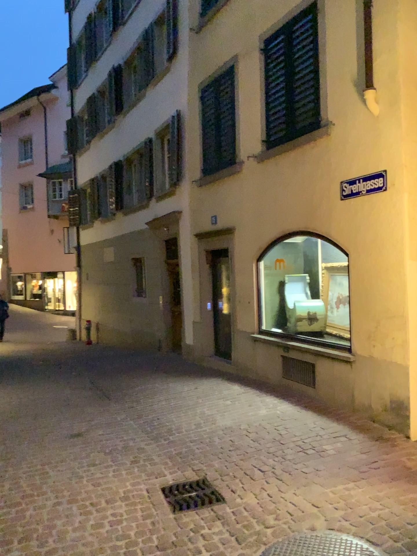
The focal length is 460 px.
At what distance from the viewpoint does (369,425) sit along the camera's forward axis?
464 centimetres

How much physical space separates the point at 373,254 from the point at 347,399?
1580 millimetres

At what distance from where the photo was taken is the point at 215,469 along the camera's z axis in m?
3.81

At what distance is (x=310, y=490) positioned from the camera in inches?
129

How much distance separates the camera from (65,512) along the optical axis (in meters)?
3.16

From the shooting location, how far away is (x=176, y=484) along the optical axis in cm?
357

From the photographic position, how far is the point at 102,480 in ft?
12.1

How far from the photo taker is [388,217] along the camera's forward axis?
15.0ft

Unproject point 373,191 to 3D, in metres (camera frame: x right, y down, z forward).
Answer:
(1.68, -0.82, 4.65)

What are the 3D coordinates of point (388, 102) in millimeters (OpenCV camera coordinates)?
(1776, -1664, 4508)

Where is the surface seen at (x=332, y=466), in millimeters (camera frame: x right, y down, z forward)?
(1001, 1566, 3693)

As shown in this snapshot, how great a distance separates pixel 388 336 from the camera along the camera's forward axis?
15.1 ft

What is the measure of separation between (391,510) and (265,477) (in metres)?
0.95

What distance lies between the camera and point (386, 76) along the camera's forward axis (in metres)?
4.51
